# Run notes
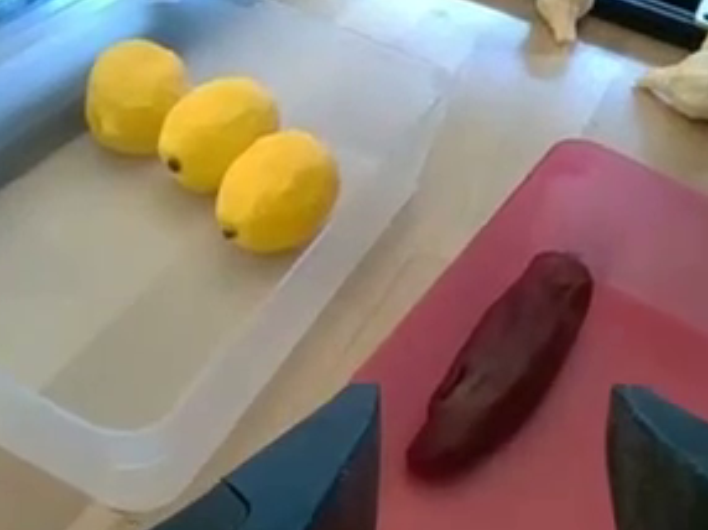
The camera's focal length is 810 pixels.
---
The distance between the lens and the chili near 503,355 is 325 mm.
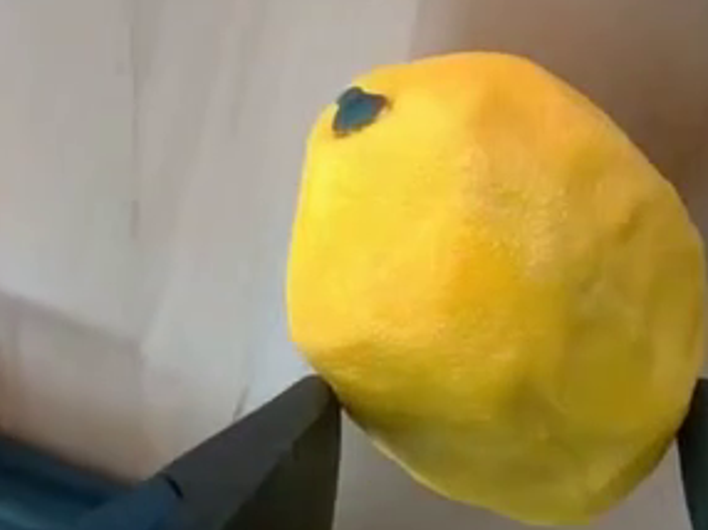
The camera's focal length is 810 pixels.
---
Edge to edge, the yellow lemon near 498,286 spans 59 mm.
